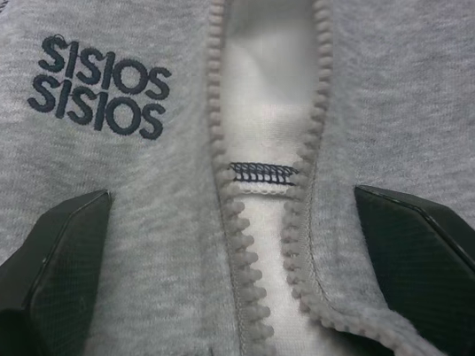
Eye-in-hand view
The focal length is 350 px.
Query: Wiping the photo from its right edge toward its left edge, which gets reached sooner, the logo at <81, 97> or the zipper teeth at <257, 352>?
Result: the zipper teeth
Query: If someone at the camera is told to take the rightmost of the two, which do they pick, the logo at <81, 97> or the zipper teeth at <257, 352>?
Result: the zipper teeth
